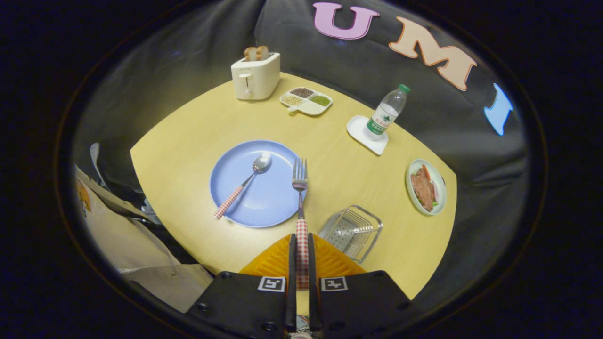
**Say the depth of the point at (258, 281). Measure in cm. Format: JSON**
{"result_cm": 6.2}

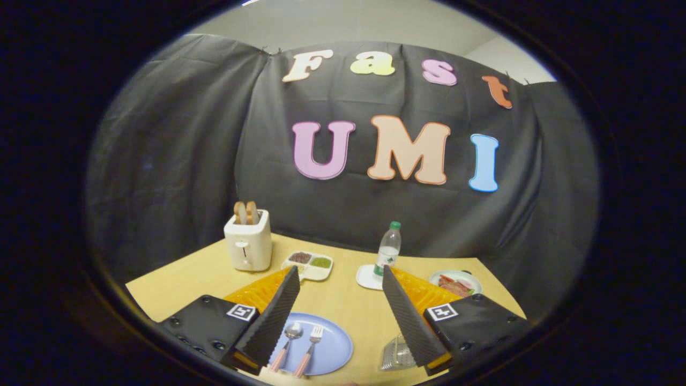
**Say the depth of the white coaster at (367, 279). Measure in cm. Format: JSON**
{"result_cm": 50.3}

